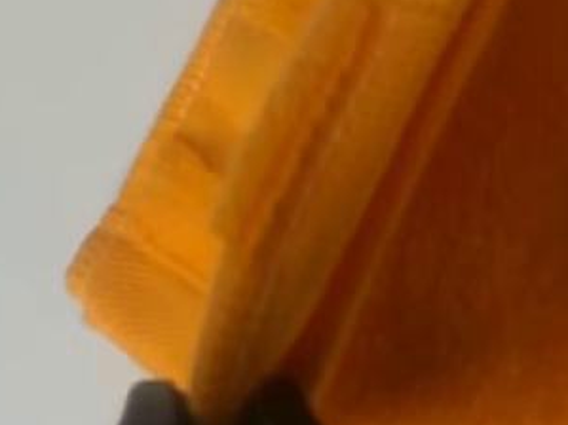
[request] Please report the distance between the lens and the spot at <149, 247>.
[reply] 0.199 metres.
[request] Please report the distance between the lens and the spot at <88, 378>.
[reply] 0.208 metres.
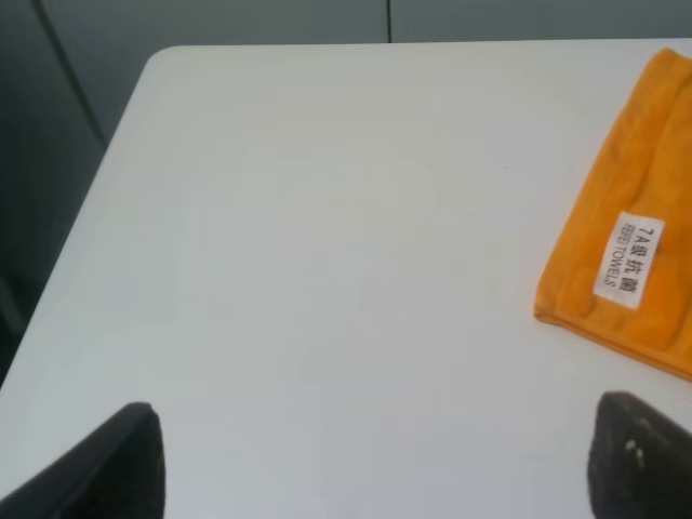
[request] Please report the distance between the lens and the spot at <521, 367>.
[reply] 0.417 metres.
[request] Please report the distance between the lens and the spot at <274, 364>.
[reply] 0.423 metres.
